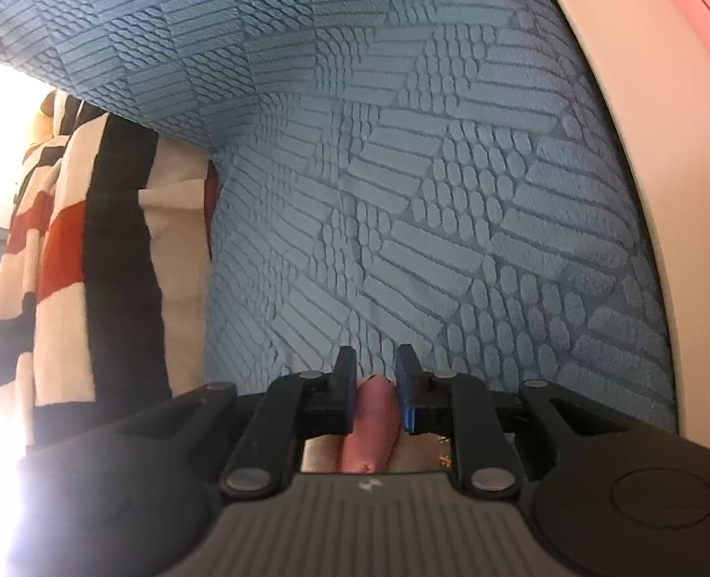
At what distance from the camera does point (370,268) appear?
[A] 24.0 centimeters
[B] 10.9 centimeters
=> [A]
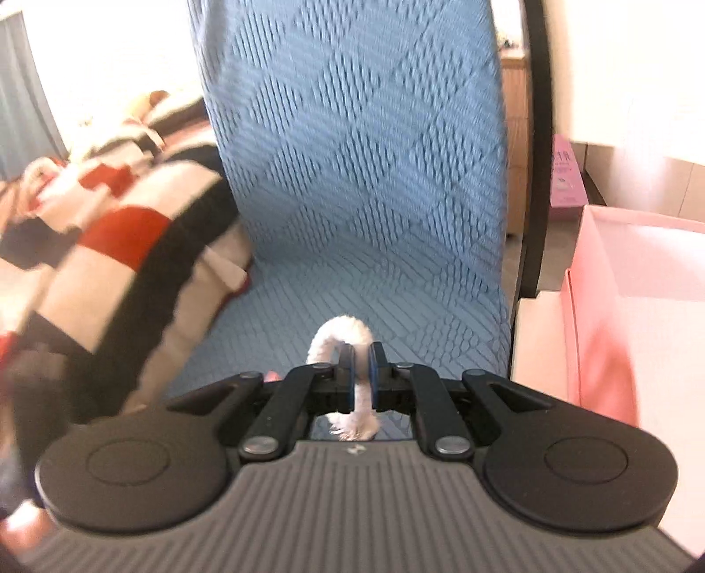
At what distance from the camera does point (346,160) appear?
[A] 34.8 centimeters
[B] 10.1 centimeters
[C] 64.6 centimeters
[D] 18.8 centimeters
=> [A]
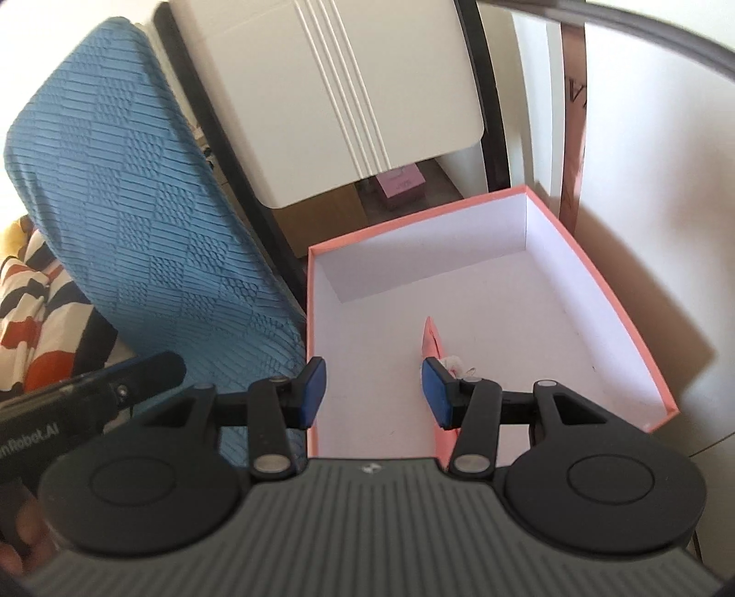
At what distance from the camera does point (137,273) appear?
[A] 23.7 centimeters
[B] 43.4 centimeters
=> [B]
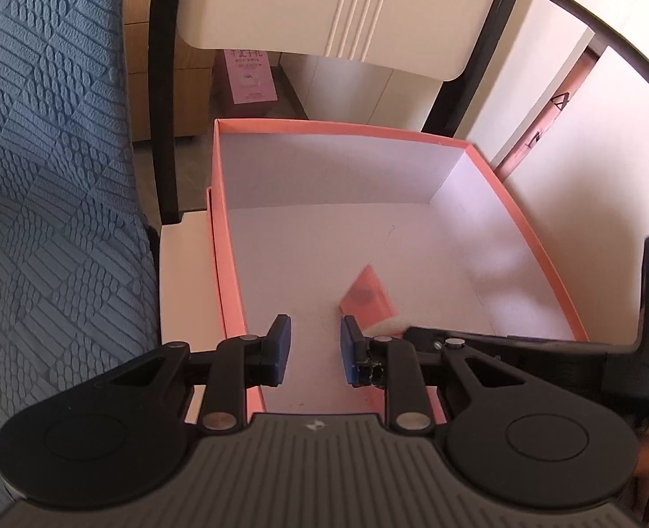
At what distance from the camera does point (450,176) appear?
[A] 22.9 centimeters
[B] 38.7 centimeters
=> [B]
